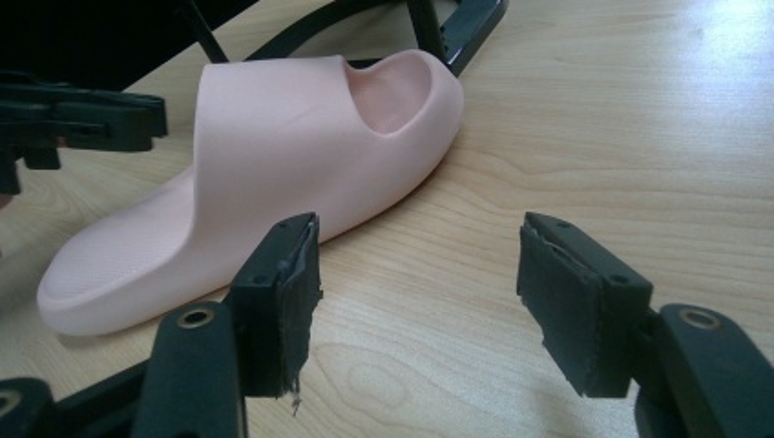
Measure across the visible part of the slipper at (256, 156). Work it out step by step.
Actual size ≈ 23.9 cm
Endpoints: (68, 241), (450, 71)
Size in the image = √((450 - 68)² + (241 - 71)²) = 418 px
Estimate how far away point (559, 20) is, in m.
0.292
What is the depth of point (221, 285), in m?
0.207
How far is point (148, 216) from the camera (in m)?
0.227
